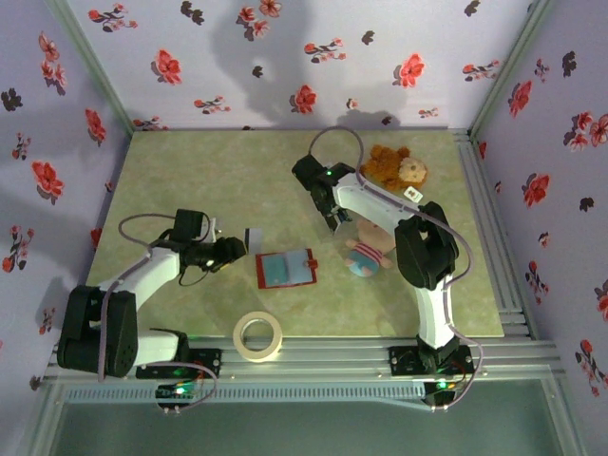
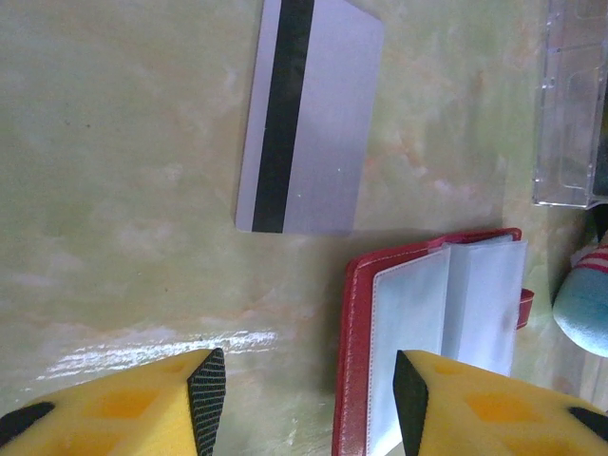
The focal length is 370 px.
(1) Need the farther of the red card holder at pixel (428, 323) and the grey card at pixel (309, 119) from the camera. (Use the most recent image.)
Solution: the red card holder
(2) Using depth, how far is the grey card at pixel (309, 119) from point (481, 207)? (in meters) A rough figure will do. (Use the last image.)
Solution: 0.14 m
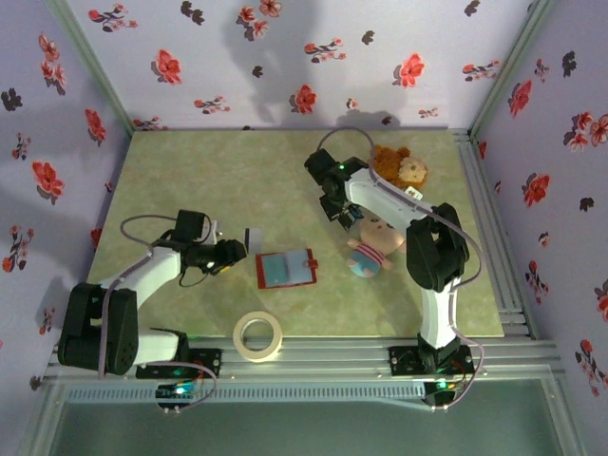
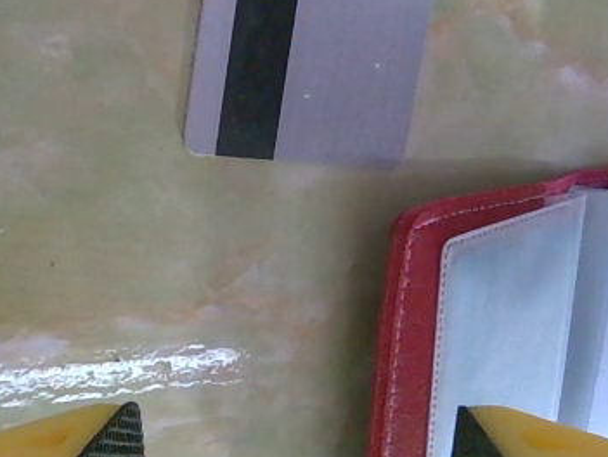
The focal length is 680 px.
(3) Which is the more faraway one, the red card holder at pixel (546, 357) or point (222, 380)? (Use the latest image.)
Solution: the red card holder at pixel (546, 357)
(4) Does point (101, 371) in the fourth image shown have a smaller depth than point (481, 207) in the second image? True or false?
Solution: true
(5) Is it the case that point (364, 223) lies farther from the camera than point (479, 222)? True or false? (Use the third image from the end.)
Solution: false
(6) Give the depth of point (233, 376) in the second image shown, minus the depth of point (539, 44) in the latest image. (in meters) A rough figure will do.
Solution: -0.03 m
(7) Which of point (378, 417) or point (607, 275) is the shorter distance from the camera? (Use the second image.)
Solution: point (378, 417)
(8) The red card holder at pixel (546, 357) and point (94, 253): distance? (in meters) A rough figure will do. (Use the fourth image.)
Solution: 0.12 m
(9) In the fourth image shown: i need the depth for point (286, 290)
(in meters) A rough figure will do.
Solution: 0.14 m
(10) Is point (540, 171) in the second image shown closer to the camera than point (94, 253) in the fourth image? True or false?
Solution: false
